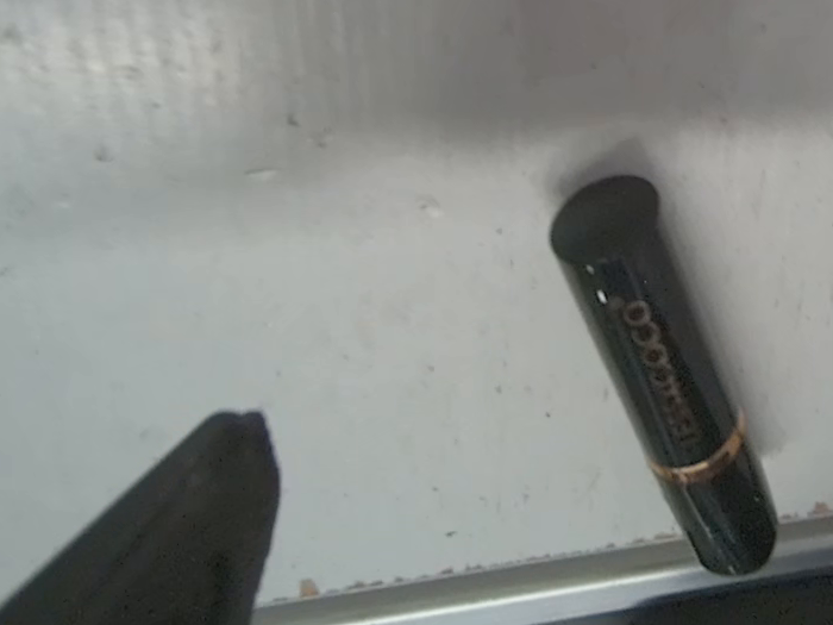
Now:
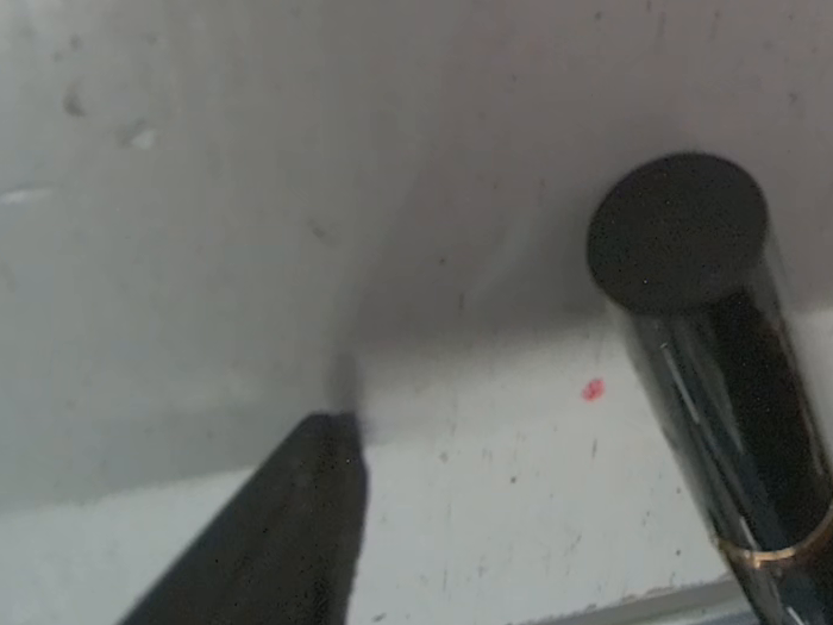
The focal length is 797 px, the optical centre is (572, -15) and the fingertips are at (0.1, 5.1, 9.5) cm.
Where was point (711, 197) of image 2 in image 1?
[620, 206]
